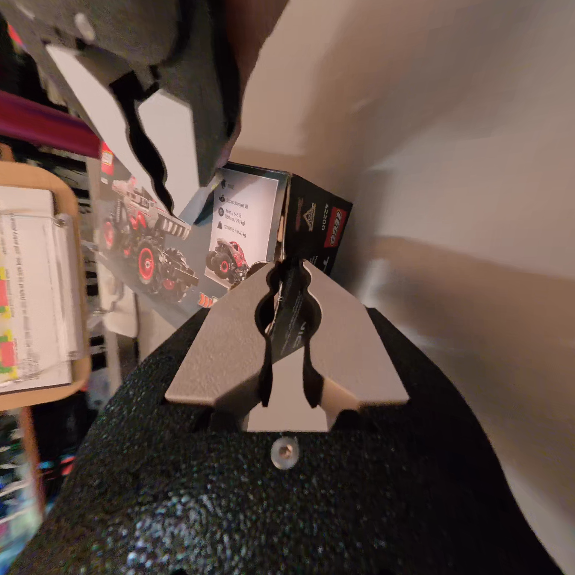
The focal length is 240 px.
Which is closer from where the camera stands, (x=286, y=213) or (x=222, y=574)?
(x=222, y=574)

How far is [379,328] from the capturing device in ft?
0.286

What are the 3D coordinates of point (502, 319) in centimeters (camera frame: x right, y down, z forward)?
(13.5, 2.0, 15.2)

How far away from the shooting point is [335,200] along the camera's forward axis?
17.1 cm

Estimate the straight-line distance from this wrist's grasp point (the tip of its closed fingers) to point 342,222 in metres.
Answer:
0.071

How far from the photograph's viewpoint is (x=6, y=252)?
0.322 metres

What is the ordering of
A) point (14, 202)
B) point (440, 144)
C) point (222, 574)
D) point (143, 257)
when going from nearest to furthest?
1. point (222, 574)
2. point (440, 144)
3. point (143, 257)
4. point (14, 202)

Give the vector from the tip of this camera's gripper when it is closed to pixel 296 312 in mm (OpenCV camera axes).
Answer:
(6, 32, 16)

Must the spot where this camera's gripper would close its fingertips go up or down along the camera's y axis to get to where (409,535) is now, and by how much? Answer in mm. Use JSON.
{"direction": "down", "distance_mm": 55}

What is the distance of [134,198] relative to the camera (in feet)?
0.748

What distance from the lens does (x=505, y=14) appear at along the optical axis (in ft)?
0.446

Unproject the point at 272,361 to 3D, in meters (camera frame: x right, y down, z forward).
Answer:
(-0.011, 0.052, 0.170)

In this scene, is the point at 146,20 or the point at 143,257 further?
the point at 143,257

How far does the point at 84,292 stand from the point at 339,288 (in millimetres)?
427

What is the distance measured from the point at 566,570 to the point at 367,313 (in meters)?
0.220

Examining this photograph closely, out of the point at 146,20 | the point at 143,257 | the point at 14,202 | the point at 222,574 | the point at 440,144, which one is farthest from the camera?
the point at 14,202

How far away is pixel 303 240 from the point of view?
155mm

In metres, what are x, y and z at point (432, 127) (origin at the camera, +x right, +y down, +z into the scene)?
(0.097, -0.107, 0.161)

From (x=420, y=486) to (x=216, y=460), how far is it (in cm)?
4.0

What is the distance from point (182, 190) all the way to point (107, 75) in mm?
51

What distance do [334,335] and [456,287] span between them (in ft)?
0.420

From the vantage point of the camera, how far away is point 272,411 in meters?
0.277

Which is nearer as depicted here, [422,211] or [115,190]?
[422,211]

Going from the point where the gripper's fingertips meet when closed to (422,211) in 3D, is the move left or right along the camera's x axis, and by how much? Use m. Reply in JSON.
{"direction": "right", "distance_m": 0.095}

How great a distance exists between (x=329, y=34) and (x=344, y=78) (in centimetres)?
4.0

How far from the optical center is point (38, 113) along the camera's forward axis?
37.5 cm

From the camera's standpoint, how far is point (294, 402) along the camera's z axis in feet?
0.844
